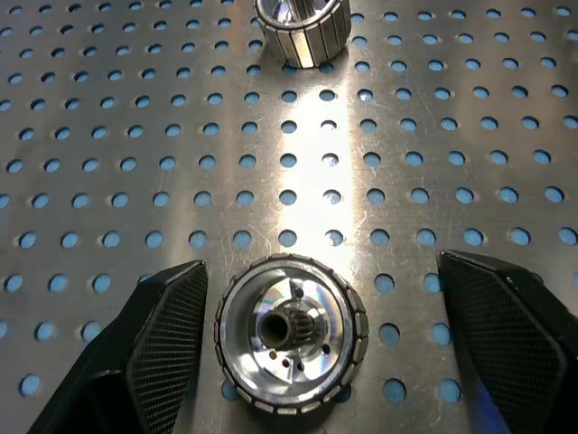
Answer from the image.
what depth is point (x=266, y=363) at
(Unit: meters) 0.090 m
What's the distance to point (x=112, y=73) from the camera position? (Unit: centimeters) 16.4 cm
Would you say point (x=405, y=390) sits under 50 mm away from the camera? nope
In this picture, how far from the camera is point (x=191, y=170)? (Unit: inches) 5.4 in
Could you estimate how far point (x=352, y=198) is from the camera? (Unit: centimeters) 12.6 cm
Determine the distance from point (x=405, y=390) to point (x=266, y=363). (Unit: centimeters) 4.2 cm
